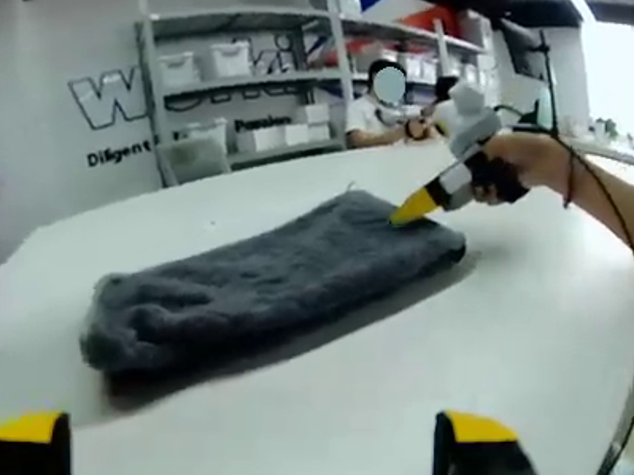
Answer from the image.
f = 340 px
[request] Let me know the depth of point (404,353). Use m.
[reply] Close to 0.22 m.
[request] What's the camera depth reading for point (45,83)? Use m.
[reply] 1.68 m or so.
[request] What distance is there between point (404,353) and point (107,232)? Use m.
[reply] The distance is about 0.64 m.
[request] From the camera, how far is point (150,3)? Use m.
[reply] 2.03 m or so.
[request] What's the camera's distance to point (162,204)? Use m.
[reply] Looks like 0.79 m.
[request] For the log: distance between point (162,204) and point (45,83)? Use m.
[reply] ~2.15 m
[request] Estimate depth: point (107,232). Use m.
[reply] It's roughly 0.60 m from the lens.
